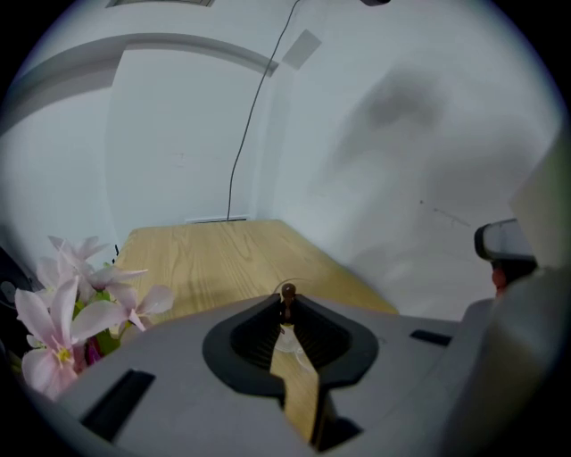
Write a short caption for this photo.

A gripper with black fingers reaches over a wooden table beside some pink flowers.

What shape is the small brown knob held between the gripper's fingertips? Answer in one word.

Round

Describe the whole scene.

A grey gripper with black fingers is in front of a light wooden table in a room with pale walls. Pink and white flowers are at the left, and a dark cable runs down the wall behind the table.

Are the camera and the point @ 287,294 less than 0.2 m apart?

Yes

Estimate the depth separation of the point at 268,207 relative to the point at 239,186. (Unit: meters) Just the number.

0.104

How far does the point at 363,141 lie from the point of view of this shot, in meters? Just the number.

0.317

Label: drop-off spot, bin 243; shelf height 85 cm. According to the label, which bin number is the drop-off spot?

Bin 243

